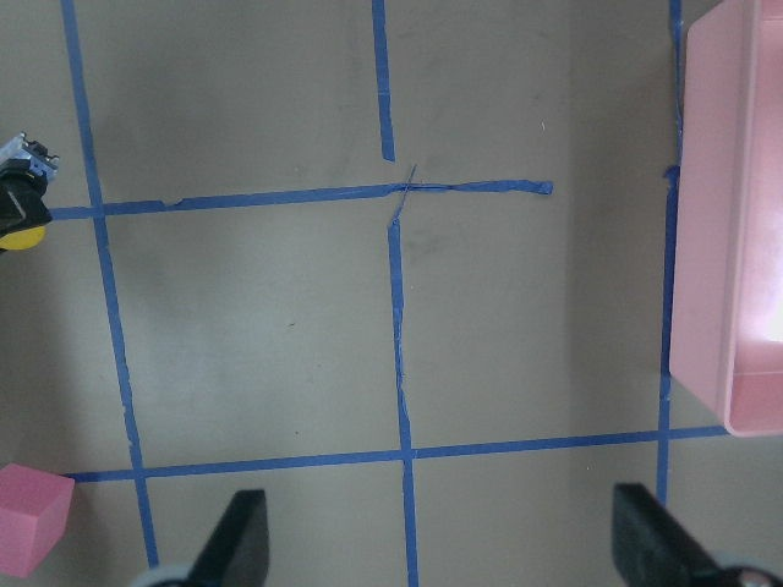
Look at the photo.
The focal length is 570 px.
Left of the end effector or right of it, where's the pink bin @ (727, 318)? right
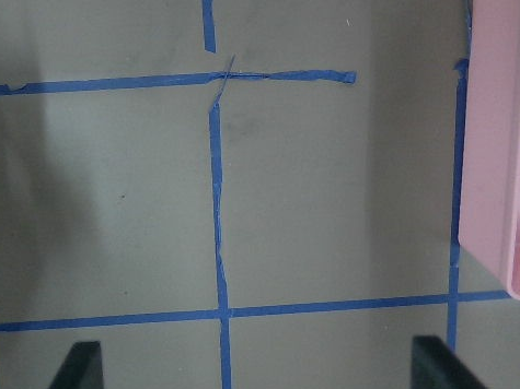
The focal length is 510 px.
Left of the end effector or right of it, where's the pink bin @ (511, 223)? right
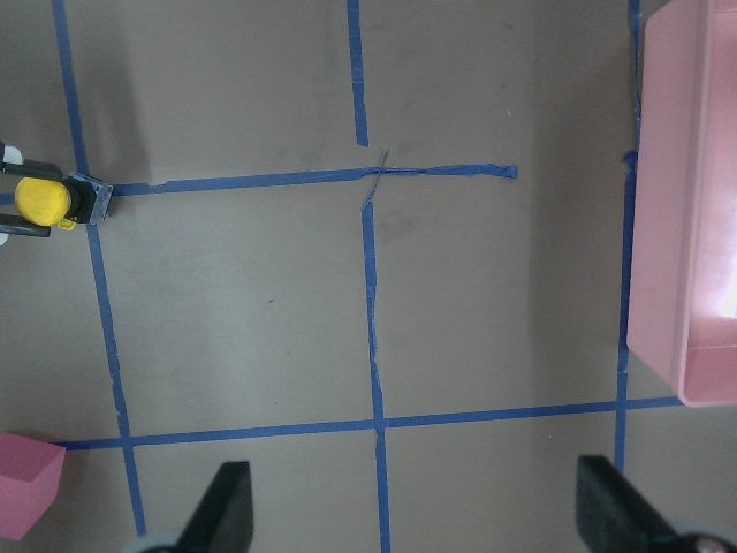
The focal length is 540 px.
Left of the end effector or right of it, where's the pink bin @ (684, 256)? right
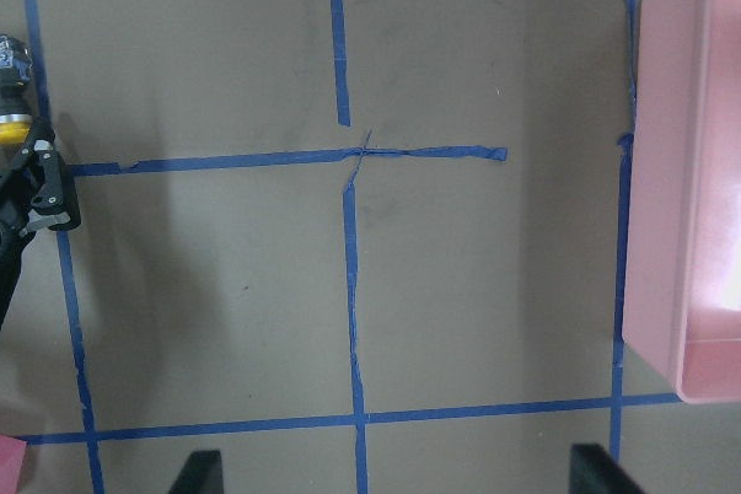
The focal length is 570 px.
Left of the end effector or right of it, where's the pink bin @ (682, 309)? right
